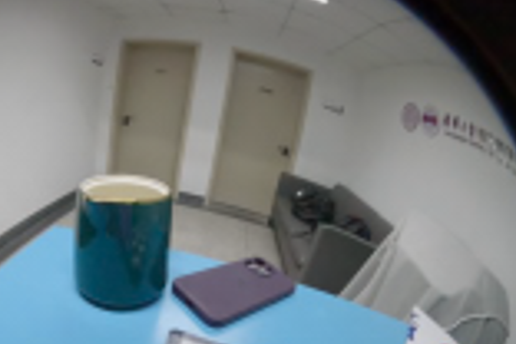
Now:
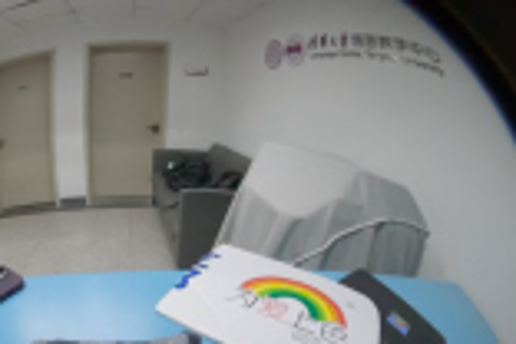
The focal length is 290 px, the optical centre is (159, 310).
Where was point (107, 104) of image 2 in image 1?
[244, 113]
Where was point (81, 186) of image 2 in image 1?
[202, 186]
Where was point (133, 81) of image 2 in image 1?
[274, 98]
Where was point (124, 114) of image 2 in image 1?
[259, 127]
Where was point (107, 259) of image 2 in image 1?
hidden
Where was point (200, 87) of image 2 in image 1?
[334, 124]
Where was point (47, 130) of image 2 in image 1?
[180, 121]
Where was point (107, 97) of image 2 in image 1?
[246, 106]
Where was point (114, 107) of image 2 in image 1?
[250, 118]
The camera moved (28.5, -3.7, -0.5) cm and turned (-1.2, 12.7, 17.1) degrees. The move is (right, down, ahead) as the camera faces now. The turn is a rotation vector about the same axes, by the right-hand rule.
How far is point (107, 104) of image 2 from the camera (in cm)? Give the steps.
Match in image 1: (244, 113)
Lens distortion: too large to triangulate
Estimated depth ≈ 271.5 cm
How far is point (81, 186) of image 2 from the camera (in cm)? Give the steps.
Match in image 1: (202, 186)
Lens distortion: too large to triangulate
Estimated depth ≈ 320.9 cm
